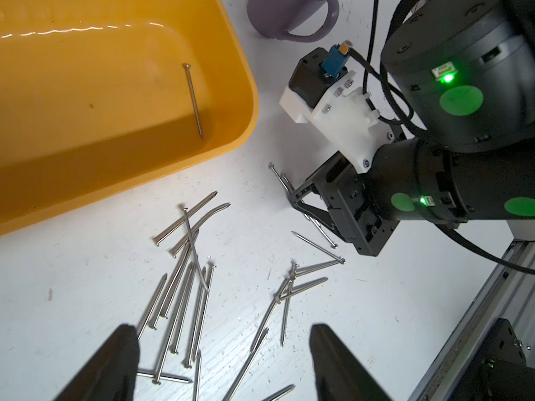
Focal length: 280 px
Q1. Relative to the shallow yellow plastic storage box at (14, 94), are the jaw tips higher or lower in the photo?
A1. lower

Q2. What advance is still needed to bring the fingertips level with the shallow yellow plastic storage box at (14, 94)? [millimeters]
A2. 157

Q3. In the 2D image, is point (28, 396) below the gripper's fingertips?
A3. yes

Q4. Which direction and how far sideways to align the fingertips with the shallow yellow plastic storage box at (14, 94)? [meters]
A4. left by 0.165

